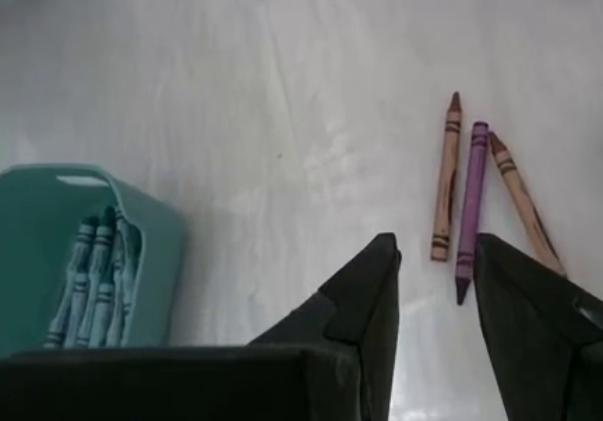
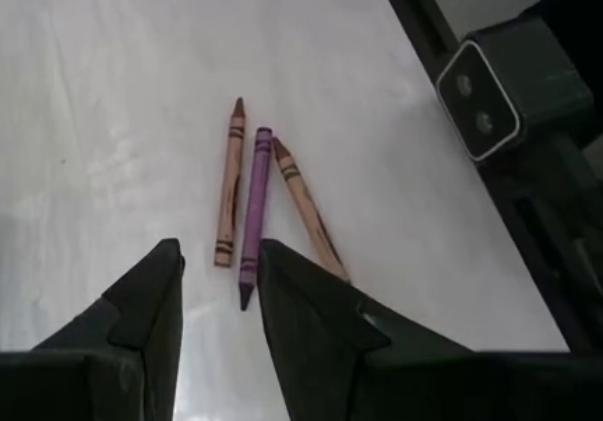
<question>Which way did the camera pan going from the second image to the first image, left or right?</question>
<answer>Left.</answer>
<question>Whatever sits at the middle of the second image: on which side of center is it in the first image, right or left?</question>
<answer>Right.</answer>
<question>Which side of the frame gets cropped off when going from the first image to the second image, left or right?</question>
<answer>Left.</answer>
